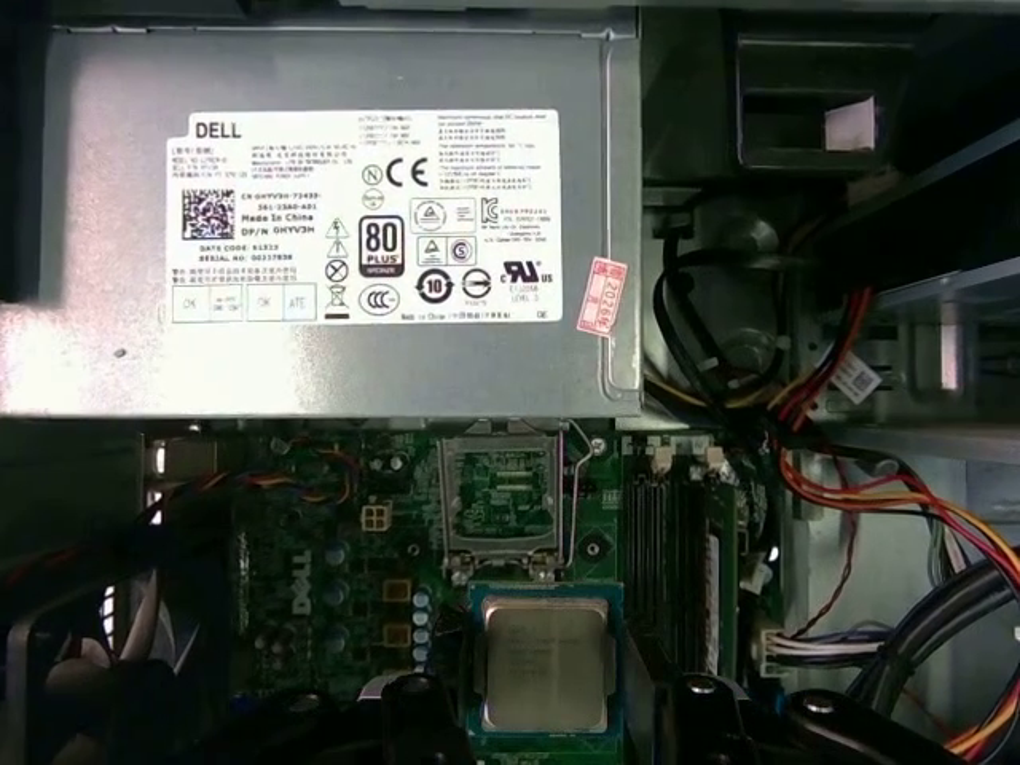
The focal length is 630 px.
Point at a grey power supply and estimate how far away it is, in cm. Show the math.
Location: (321, 209)
Edge pixels: (42, 215), (638, 215)
Size in pixels = 638 - 42 = 596 px
Physical size ≈ 11.7 cm
Distance = focal length · physical size / size in pixels = 630 · 11.7 / 596 = 12.4 cm
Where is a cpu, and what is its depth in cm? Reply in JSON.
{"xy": [545, 666], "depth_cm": 15.0}
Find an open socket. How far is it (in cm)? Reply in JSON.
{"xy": [502, 496], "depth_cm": 26.5}
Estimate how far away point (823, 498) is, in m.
0.239
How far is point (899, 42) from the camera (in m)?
0.128
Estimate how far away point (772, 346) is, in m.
0.280
